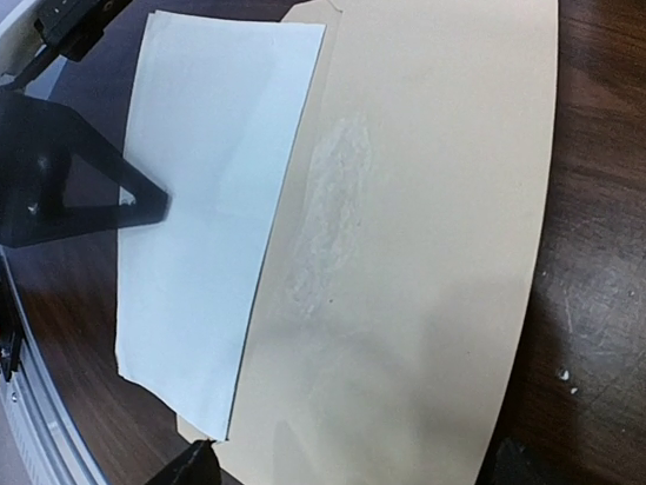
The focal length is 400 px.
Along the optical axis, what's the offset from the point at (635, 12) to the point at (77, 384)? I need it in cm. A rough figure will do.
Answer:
13 centimeters
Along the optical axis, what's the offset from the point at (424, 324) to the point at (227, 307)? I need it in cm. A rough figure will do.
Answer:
4 centimeters
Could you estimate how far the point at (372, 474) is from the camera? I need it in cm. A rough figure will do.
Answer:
11 centimeters
